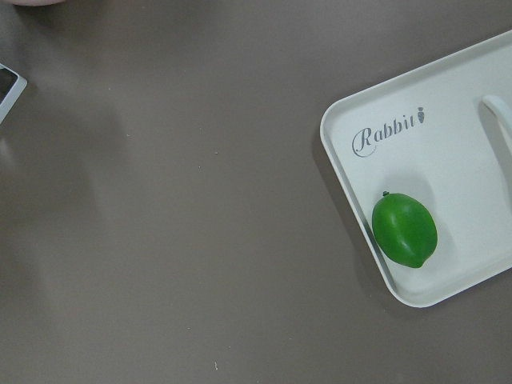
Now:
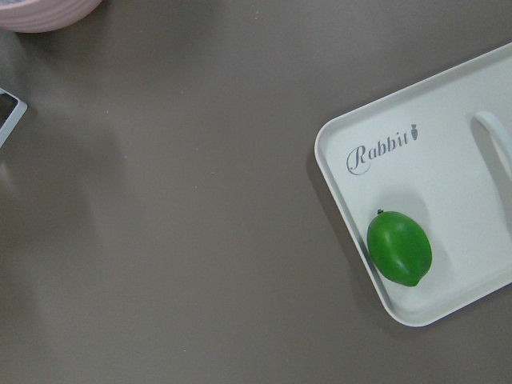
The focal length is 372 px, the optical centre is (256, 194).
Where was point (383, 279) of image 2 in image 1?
[388, 261]
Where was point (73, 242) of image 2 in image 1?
[74, 222]
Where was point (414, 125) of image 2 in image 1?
[420, 108]
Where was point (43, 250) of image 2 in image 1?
[44, 229]
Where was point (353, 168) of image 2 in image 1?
[358, 150]
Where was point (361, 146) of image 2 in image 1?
[367, 128]
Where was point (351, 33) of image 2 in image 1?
[359, 12]
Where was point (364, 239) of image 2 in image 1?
[369, 221]
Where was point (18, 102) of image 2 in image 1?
[17, 77]
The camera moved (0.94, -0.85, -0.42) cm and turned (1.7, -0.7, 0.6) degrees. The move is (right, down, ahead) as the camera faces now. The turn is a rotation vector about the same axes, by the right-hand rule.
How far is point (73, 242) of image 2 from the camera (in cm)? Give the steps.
Same point in image 1: (74, 222)
Lens distortion: small
Without the rotation = (74, 222) rotated by (-1.7, 0.7, -0.6) degrees = (79, 235)
Disparity in y = 235 − 242 = -7 px, too small to triangulate
Depth by eye ≈ 37.1 cm
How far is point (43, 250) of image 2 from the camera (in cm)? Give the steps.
Same point in image 1: (44, 229)
Lens distortion: small
Without the rotation = (44, 229) rotated by (-1.7, 0.7, -0.6) degrees = (50, 242)
Disparity in y = 242 − 250 = -8 px, too small to triangulate
Depth by eye ≈ 36.9 cm
